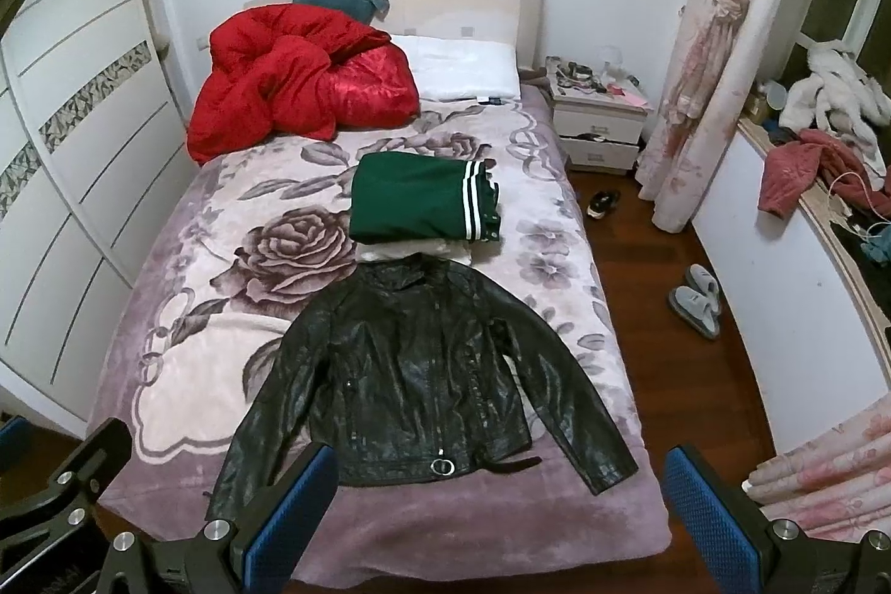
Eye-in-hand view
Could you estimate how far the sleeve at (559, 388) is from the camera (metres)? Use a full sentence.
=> From the lens, the sleeve at (559, 388) is about 0.726 m away.
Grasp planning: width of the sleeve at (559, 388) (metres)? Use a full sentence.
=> The breadth of the sleeve at (559, 388) is about 0.120 m.
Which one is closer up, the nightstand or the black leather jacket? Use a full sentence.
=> Of the black leather jacket and the nightstand, the one nearer the lens is the black leather jacket.
